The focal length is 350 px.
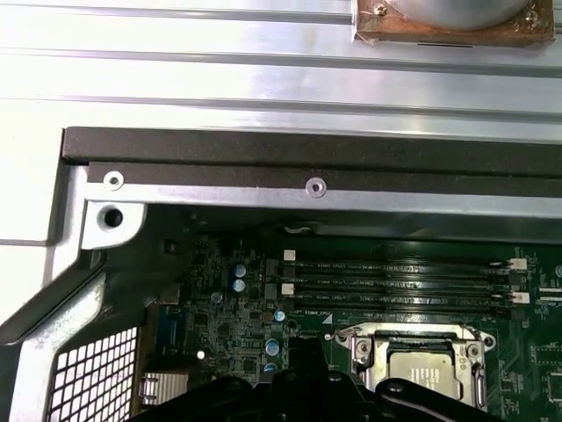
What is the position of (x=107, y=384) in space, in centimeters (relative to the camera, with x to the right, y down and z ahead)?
(-7.8, 7.6, 15.5)

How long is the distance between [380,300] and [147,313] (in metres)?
0.143

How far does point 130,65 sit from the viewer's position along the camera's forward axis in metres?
0.279

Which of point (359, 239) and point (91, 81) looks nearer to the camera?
point (359, 239)

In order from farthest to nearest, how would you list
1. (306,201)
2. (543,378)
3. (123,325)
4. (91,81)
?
1. (91,81)
2. (543,378)
3. (123,325)
4. (306,201)

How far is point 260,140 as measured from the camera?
0.281ft

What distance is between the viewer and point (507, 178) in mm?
85

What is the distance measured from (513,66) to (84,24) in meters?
0.352

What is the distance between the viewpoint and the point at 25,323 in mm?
90

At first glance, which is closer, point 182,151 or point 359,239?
point 182,151

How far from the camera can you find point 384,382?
10.9 cm

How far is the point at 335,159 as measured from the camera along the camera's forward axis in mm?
85

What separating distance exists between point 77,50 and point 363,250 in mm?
276

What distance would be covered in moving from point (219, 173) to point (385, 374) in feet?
0.601

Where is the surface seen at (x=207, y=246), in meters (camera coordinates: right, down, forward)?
(-0.048, 0.020, 0.231)

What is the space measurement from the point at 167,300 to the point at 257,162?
0.144 m

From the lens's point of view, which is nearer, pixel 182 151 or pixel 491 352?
pixel 182 151

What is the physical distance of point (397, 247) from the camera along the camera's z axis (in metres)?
0.230

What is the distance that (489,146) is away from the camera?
0.085 m

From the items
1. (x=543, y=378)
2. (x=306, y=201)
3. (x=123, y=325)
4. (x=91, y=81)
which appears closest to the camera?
(x=306, y=201)

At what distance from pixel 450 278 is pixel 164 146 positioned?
0.679ft

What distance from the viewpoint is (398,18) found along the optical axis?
273 millimetres

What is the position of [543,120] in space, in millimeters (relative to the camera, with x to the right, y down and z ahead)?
(208, -75, 270)
